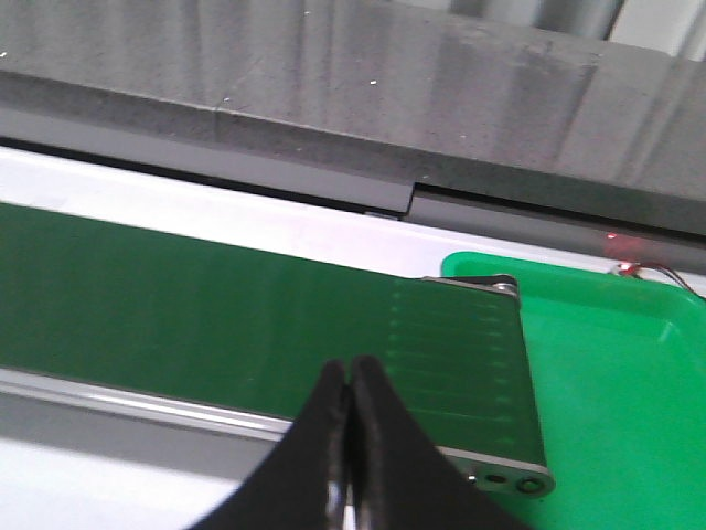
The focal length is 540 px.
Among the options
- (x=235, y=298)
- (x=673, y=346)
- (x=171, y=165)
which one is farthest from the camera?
(x=171, y=165)

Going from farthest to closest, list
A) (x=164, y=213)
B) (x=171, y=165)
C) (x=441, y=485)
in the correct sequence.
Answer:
(x=171, y=165) > (x=164, y=213) > (x=441, y=485)

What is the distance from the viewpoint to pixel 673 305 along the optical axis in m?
0.527

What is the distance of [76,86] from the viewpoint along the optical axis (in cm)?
56.0

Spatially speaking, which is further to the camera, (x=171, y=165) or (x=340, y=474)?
(x=171, y=165)

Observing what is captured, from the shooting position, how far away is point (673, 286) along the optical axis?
1.754 feet

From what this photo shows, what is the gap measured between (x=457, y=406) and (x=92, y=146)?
0.492 meters

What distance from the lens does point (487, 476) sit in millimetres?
310

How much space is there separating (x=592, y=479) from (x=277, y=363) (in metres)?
0.236

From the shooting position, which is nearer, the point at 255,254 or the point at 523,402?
the point at 523,402

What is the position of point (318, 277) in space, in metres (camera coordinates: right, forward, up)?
(-0.024, 0.413, -0.019)

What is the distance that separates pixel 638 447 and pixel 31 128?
2.157ft

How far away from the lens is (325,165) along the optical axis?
582 mm

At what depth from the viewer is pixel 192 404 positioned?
31.2cm

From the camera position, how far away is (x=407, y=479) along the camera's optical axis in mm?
69

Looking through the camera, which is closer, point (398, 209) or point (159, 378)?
point (159, 378)

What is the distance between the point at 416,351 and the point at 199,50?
505 mm

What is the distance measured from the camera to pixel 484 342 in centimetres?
38.1

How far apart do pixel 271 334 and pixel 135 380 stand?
0.287 ft

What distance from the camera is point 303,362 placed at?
34.6cm

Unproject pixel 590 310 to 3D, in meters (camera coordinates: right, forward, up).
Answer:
(0.235, 0.532, -0.057)

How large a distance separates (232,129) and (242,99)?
0.041m

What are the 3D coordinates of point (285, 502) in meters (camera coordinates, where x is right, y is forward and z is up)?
(-0.008, 0.066, -0.030)
